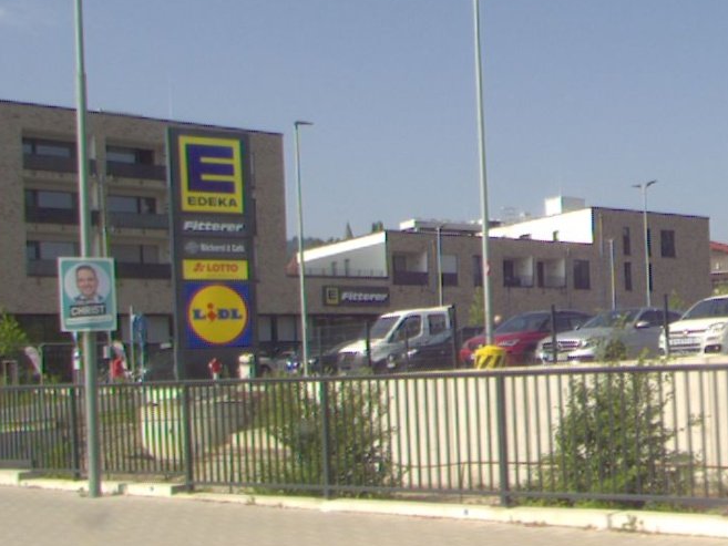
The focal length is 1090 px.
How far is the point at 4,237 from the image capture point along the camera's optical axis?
7191cm

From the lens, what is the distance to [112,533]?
1072 cm

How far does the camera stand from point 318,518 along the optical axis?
417 inches

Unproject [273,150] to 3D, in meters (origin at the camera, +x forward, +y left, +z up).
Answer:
(80.54, 5.76, 8.09)

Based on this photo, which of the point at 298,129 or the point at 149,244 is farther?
the point at 149,244

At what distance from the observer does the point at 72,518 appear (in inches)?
466

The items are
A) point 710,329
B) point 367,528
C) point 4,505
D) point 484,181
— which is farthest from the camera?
point 484,181

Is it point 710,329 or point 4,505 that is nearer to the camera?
point 4,505

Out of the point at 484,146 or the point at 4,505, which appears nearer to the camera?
the point at 4,505

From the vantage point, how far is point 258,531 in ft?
33.2

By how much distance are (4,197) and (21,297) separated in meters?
5.72

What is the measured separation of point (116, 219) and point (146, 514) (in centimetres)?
6471

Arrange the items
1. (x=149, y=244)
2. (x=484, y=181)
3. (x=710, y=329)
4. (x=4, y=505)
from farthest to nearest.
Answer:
(x=149, y=244)
(x=484, y=181)
(x=710, y=329)
(x=4, y=505)

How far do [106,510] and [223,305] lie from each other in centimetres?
2475

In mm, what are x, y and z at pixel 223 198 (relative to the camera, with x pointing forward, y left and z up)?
(37459, 4213, 2238)

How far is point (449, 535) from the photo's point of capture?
9.05 metres

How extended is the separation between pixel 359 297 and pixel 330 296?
2269 mm

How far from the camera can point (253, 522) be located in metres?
10.8

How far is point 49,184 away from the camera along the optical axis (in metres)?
75.9

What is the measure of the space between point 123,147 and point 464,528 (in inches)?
2839

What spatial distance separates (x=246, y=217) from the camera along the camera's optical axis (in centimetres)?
3763

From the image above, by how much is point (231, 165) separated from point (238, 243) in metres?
2.41

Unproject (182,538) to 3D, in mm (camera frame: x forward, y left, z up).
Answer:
(9956, 1506, -2221)
